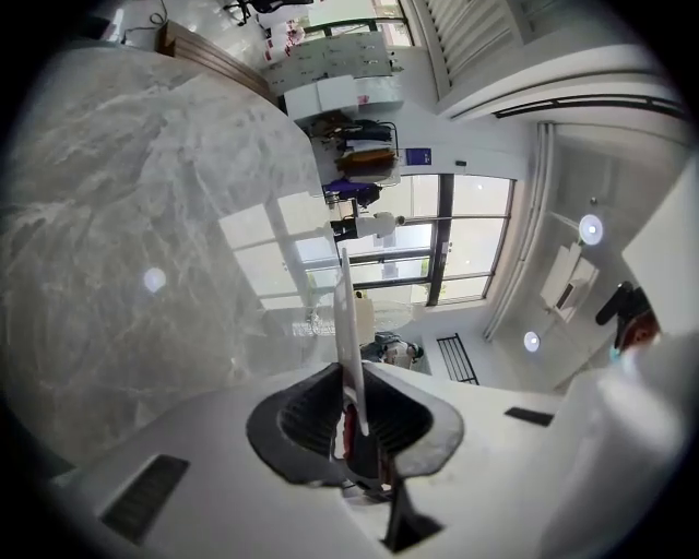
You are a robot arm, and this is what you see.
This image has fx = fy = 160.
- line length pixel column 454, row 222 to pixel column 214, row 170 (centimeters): 405
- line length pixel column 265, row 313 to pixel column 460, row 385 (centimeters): 21
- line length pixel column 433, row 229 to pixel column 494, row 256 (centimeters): 203
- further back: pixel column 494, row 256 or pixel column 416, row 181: pixel column 494, row 256
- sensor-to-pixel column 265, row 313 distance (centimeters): 20
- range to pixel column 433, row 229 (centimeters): 333
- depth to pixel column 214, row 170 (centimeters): 12
